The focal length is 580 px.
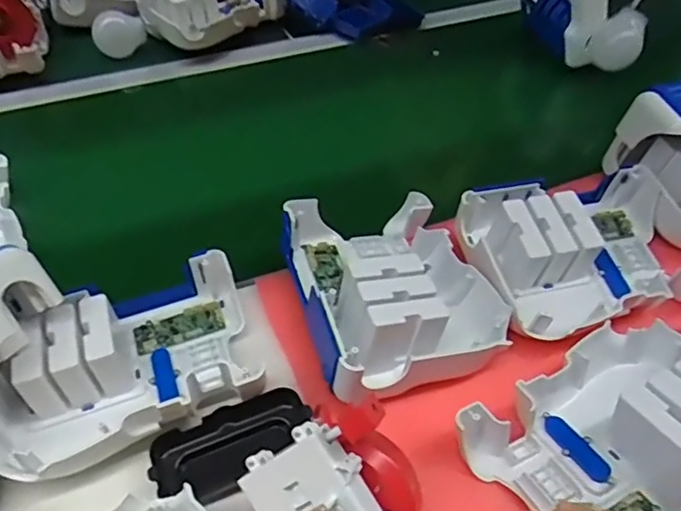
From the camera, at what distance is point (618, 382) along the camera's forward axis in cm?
41.1

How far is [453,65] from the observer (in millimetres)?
905

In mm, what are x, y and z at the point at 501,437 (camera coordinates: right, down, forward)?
(111, 125, 395)

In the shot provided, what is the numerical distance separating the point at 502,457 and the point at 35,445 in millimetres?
322

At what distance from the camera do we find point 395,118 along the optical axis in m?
1.04

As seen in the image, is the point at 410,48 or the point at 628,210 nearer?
the point at 628,210

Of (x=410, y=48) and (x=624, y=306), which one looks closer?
(x=624, y=306)

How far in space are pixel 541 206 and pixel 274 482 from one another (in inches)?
12.02

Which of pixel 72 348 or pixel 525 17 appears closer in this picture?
pixel 72 348

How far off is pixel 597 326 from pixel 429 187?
678mm

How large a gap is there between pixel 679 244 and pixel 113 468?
1.670ft

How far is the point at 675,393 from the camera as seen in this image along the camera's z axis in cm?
36.2

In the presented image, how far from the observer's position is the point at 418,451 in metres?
0.40

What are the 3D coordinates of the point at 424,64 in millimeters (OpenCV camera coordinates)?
(132, -301, 932)

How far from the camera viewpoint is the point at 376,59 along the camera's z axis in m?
0.97

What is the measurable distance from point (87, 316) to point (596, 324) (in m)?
0.38

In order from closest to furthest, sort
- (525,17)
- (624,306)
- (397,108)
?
(624,306) < (525,17) < (397,108)

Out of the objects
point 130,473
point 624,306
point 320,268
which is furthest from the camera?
point 320,268

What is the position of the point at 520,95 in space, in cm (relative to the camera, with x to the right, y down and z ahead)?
(26.7, -23.7, 87.7)

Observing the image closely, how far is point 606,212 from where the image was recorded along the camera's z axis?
552 mm

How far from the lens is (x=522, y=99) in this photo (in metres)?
0.88

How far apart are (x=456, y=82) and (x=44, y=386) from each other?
743 millimetres

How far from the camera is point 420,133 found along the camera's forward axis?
1022 mm
